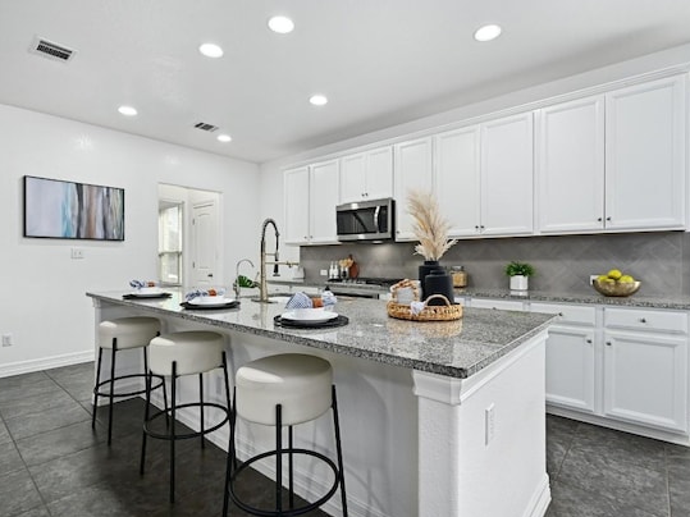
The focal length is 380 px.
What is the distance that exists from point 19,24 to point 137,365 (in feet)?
8.44

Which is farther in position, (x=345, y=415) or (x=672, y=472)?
(x=672, y=472)

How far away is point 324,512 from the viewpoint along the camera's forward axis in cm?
172

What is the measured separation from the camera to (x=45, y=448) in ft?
7.50

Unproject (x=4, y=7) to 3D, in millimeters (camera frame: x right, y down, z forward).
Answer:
(-2080, -1534, 2290)

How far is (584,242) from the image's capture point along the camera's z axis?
10.5 feet

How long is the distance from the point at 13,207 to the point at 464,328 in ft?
14.9

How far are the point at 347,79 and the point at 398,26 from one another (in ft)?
2.76

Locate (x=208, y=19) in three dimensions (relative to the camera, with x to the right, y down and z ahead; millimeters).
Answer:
(-881, -1532, 2439)

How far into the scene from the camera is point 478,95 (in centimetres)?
362

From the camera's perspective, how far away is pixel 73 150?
13.7ft

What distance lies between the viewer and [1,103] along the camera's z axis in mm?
3672

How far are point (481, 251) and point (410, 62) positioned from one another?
6.06 feet

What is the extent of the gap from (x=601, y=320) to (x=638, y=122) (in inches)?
55.6

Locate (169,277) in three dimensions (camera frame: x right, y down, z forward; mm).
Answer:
(-3365, 359, 7208)

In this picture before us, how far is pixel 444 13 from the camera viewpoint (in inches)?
95.0

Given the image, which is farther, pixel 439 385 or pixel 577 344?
pixel 577 344

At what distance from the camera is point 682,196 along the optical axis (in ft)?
8.46

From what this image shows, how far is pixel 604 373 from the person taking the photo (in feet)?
8.60

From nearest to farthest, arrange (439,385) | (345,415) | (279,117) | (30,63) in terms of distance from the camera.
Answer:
(439,385)
(345,415)
(30,63)
(279,117)

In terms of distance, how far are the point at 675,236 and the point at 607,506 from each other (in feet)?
6.72

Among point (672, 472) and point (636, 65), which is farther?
point (636, 65)

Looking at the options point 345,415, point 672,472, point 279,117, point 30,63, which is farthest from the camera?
point 279,117
